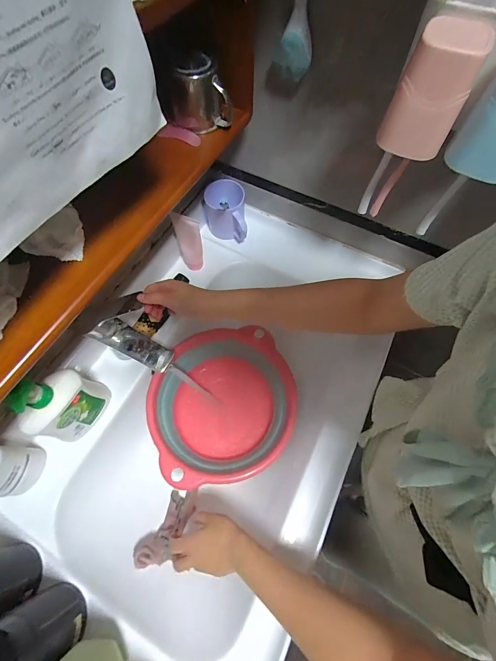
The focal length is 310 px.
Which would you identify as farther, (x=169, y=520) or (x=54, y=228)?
(x=169, y=520)

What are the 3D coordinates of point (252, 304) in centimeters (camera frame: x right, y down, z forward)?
(0.7, -3.8, 40.7)

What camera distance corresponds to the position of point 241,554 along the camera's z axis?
1.385 ft

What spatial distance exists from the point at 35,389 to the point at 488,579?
0.486 metres

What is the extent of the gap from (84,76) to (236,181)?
1.555 ft

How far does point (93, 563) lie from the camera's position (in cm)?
50.4

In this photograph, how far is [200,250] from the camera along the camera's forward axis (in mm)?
598

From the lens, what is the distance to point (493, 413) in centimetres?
24.7

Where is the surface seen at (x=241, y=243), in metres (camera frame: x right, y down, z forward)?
(-0.013, -0.203, 0.677)

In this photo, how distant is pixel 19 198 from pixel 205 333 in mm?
441

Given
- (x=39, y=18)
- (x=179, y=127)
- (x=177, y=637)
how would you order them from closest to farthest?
(x=39, y=18) < (x=179, y=127) < (x=177, y=637)

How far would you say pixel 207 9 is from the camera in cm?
30.9

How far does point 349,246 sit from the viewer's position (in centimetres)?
64.9

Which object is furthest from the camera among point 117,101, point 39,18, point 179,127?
point 179,127

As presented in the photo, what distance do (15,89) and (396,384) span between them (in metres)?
0.541

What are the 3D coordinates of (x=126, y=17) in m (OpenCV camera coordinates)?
(-0.087, -0.225, 0.197)

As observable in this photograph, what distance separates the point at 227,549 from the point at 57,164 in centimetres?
47.2

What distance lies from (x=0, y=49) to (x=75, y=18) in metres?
0.055

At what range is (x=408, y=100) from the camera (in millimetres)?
256

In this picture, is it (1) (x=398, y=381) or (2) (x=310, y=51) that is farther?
(1) (x=398, y=381)

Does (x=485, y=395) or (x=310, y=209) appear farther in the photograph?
(x=310, y=209)

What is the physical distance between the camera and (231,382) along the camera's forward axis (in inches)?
27.28

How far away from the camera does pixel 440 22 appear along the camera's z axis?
0.230 meters
